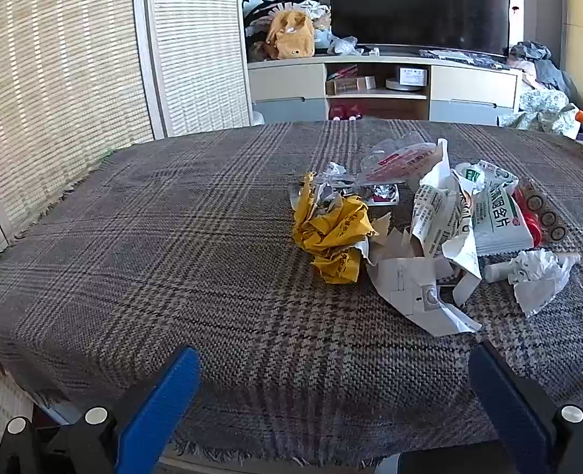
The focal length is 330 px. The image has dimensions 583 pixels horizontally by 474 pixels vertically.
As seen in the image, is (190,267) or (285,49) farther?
(285,49)

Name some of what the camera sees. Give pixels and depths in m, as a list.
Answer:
- green-and-white packet (497, 216): 0.224 m
- TV (419, 1): 1.408 m
- grey plaid tablecloth (176, 251): 0.282 m
- crumpled white tissue (540, 278): 0.177 m
- crumpled yellow wrapper (334, 237): 0.211 m

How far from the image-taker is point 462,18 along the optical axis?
139.7 centimetres

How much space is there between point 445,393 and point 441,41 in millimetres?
1961

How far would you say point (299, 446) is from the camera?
0.212 m

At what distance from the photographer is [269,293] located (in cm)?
22.4

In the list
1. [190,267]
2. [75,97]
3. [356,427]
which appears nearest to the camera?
[356,427]

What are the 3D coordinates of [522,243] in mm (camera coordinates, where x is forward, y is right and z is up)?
(197, 166, -3)

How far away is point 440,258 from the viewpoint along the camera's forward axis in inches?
6.87

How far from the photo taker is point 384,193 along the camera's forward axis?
1.009ft

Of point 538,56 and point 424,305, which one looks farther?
point 538,56

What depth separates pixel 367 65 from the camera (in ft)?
4.800

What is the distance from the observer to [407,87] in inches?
56.39

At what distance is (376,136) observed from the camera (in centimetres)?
48.4

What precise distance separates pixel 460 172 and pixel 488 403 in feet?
0.784

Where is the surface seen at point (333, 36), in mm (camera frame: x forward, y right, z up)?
(1548, 188, 1088)

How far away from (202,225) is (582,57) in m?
2.106

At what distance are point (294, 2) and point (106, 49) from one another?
124.8 centimetres
